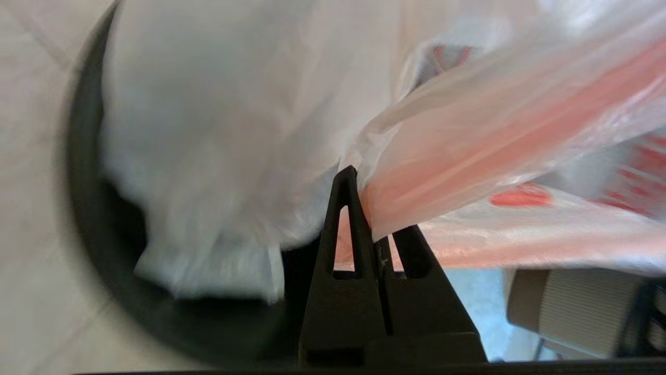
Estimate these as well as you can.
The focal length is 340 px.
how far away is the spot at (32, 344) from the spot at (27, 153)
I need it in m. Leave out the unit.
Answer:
0.191
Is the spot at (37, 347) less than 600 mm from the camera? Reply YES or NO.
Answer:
YES.
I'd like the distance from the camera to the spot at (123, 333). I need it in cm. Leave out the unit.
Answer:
39.5
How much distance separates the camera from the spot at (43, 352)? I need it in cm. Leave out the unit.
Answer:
34.7
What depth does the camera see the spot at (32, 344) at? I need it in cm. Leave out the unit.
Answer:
34.0
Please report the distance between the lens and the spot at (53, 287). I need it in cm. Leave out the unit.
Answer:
34.8
